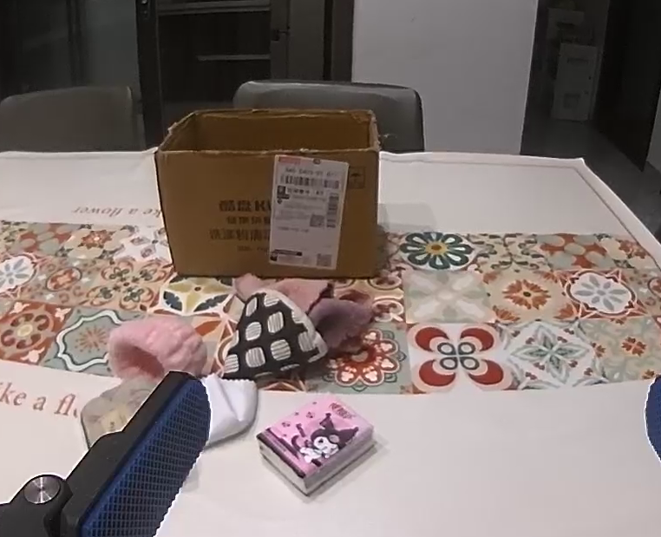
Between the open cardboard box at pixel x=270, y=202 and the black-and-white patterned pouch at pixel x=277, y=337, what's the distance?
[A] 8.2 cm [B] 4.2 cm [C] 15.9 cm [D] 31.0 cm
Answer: [C] 15.9 cm
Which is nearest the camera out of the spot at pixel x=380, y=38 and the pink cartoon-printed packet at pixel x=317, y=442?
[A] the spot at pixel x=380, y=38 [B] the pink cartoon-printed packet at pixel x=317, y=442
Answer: [B] the pink cartoon-printed packet at pixel x=317, y=442
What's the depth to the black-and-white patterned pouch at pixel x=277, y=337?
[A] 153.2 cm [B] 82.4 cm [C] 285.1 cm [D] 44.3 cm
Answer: [D] 44.3 cm
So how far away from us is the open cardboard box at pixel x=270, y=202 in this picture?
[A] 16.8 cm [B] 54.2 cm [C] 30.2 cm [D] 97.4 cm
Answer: [B] 54.2 cm
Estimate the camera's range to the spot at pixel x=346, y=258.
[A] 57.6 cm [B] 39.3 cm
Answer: [A] 57.6 cm
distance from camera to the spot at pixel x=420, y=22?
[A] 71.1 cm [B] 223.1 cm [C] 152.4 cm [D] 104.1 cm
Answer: [C] 152.4 cm
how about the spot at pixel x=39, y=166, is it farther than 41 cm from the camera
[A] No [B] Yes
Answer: [B] Yes
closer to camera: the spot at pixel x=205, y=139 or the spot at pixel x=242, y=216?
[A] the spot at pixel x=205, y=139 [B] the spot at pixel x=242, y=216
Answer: [B] the spot at pixel x=242, y=216
